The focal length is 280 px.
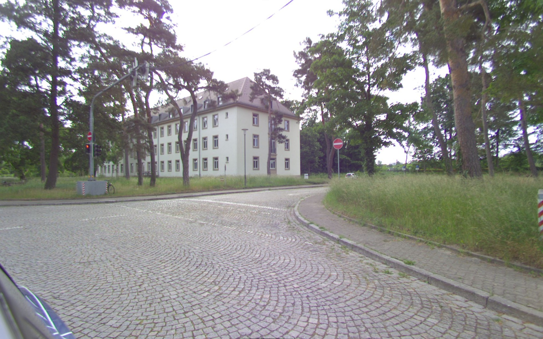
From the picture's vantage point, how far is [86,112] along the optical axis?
20.5 meters

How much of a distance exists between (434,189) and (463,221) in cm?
201

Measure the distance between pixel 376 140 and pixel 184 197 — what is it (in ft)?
43.9

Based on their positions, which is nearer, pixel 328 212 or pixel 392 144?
pixel 328 212

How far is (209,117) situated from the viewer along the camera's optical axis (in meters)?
47.6

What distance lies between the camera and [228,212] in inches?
444

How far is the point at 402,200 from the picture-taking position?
7595 millimetres

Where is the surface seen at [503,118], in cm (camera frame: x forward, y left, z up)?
(3805, -3189, 658)

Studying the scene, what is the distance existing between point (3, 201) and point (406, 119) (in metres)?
24.5

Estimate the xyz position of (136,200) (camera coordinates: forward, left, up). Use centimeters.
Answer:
(1732, 803, -193)

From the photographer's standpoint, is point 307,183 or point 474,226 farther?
point 307,183

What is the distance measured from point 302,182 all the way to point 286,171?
18.4 meters

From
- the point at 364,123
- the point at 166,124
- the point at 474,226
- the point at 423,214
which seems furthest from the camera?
the point at 166,124

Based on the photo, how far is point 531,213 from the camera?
433 centimetres

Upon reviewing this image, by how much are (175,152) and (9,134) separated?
36600 millimetres

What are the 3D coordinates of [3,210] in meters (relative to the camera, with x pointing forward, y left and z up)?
(12.31, 11.51, -1.77)

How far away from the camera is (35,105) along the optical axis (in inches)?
770

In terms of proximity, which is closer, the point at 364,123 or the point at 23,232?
the point at 23,232

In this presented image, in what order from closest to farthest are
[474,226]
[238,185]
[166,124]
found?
1. [474,226]
2. [238,185]
3. [166,124]

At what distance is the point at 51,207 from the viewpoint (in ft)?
42.8

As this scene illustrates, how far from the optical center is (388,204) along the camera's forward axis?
7.92m

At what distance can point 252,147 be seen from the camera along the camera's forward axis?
4572 centimetres

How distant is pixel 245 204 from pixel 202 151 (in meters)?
36.6
